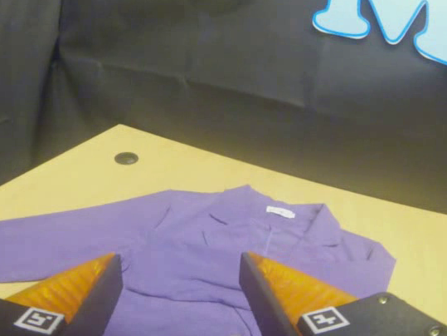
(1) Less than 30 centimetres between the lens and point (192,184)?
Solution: No
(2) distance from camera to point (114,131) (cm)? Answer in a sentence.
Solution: The camera is separated from point (114,131) by 68.5 centimetres.
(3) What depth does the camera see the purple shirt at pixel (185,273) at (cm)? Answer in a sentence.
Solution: The estimated depth of the purple shirt at pixel (185,273) from the camera is 33.5 centimetres.
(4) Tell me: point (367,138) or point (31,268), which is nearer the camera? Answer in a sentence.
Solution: Of point (367,138) and point (31,268), the one in front from the camera's view is point (31,268).
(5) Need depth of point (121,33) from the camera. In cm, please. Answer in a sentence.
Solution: Relative to the camera, point (121,33) sits at a depth of 58.4 centimetres.
